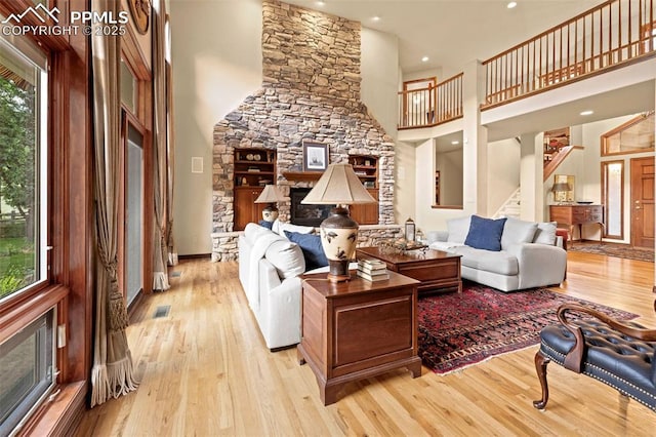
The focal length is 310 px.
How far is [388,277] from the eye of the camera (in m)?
2.07

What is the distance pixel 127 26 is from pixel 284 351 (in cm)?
299

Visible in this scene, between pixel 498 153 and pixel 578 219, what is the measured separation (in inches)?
103

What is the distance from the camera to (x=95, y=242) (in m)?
1.74

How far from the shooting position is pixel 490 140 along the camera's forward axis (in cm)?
793

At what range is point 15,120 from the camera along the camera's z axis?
54.0 inches

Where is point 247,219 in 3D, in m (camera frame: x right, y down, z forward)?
(-1.70, 0.01, 6.51)

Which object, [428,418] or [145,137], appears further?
[145,137]

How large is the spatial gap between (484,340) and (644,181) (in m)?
8.51

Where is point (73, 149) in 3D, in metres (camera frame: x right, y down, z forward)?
(-1.36, -0.37, 1.64)

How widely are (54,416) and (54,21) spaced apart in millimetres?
1873

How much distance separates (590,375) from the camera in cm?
148

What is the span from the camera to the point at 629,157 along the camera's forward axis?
25.9 ft

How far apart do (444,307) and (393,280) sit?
154 cm

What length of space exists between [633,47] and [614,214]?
4.25 metres

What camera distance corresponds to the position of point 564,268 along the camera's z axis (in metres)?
4.04

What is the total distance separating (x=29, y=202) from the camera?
1494 millimetres

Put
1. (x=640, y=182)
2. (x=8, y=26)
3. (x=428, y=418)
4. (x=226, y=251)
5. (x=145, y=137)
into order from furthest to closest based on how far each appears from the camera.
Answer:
(x=640, y=182) > (x=226, y=251) > (x=145, y=137) > (x=428, y=418) > (x=8, y=26)

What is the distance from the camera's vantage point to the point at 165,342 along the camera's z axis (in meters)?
2.51

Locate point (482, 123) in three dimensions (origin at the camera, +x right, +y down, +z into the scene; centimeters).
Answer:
(333, -205, 665)

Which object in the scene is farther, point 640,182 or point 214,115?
point 640,182

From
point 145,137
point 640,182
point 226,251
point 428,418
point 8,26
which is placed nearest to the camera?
point 8,26

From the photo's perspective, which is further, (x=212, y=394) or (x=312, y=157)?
(x=312, y=157)
